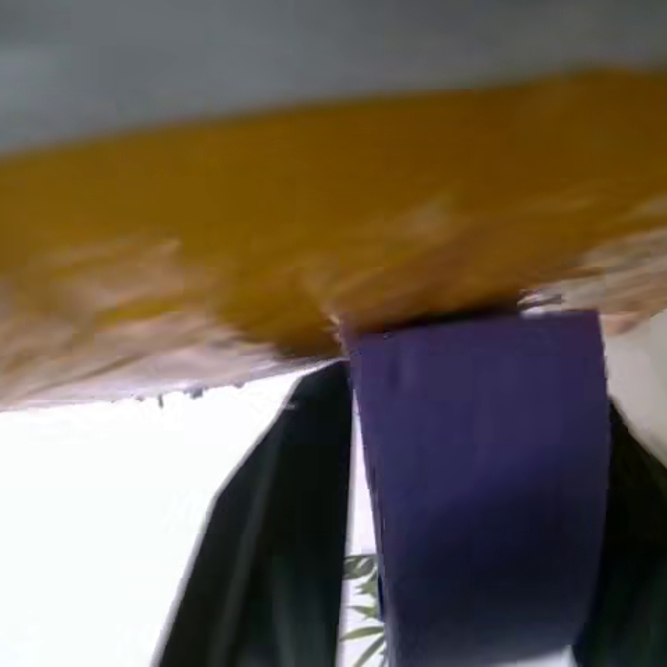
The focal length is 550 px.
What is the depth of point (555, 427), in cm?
6.3
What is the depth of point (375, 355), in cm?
6.1
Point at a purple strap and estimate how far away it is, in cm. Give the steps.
Pixel: (484, 413)
Edge pixels: (374, 506), (607, 477)
Apparent size = sqrt((607 - 374)^2 + (506 - 477)^2) = 235 px
Actual size ≈ 2.7 cm
Depth = focal length * actual size / apparent size = 550 * 2.7 / 235 = 6.3 cm
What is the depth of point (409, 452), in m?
0.06
